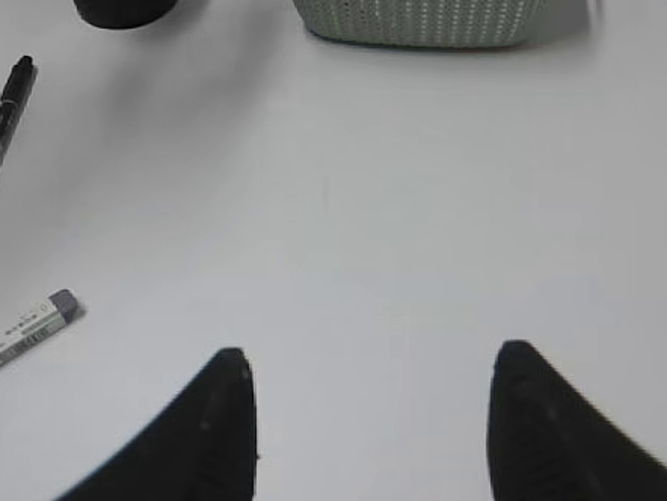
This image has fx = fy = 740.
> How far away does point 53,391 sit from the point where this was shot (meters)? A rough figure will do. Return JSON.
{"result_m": 0.37}
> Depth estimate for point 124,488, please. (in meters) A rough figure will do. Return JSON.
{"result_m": 0.08}
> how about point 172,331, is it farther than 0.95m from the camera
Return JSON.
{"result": false}
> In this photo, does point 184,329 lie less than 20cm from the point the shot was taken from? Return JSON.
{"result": false}
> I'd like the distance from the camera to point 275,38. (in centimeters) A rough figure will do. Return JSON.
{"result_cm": 53}
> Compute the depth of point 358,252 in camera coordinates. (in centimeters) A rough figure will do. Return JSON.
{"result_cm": 41}
